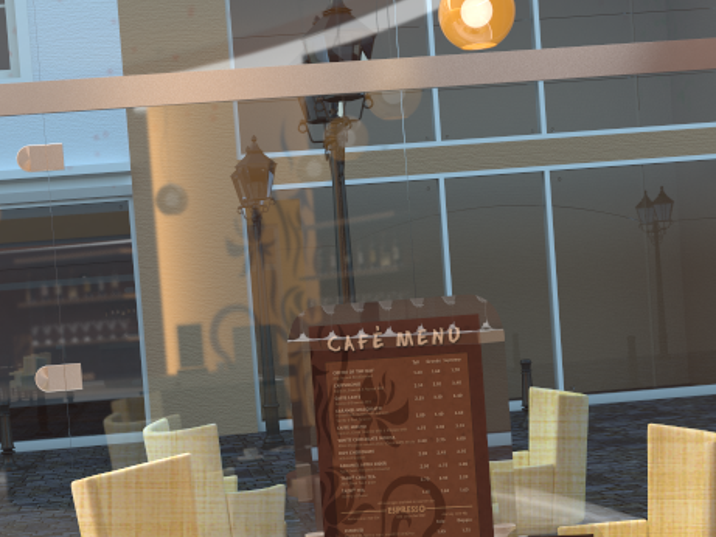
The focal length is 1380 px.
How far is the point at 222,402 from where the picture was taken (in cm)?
628

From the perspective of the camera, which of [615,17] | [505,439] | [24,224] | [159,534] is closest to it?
[505,439]

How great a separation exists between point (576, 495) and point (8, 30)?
3.39 meters

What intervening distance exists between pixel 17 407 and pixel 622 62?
10.5 ft

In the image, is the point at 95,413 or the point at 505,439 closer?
the point at 505,439

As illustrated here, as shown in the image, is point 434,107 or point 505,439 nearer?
point 505,439

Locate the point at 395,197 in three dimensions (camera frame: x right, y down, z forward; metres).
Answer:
(0.17, -0.32, 6.43)

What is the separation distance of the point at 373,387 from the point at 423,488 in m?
0.13

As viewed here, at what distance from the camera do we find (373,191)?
6424mm

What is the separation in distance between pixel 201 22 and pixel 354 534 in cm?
496

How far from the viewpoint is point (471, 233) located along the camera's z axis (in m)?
6.48

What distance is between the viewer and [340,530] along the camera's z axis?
164cm

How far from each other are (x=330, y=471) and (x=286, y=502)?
15.5ft

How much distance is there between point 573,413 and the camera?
652 cm

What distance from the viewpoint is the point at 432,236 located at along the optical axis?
6.45 metres

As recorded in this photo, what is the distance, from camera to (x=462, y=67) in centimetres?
650

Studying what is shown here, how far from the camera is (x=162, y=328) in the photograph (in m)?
6.25

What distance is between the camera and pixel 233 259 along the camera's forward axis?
631 cm

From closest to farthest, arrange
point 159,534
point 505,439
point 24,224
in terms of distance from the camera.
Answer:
1. point 505,439
2. point 159,534
3. point 24,224

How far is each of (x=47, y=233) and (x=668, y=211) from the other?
9.48ft

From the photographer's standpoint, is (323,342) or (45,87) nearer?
(323,342)

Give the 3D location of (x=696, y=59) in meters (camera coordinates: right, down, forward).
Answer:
(1.57, -0.96, 6.66)

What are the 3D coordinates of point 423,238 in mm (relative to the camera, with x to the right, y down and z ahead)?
(299, -137, 6449)
